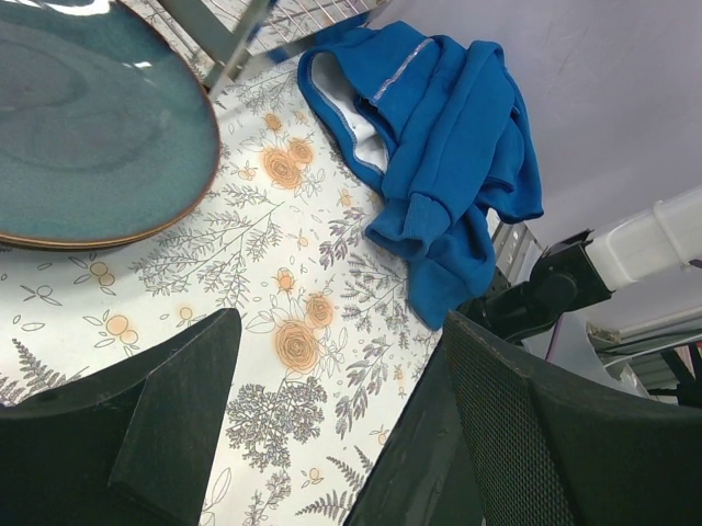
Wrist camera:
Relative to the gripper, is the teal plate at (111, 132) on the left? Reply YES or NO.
YES
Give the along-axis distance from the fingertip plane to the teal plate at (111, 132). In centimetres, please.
Close to 16.4 centimetres.
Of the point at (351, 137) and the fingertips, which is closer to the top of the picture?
The point at (351, 137) is nearer the top of the picture than the fingertips.
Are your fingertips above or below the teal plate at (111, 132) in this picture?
The fingertips appear below the teal plate at (111, 132) in the picture.
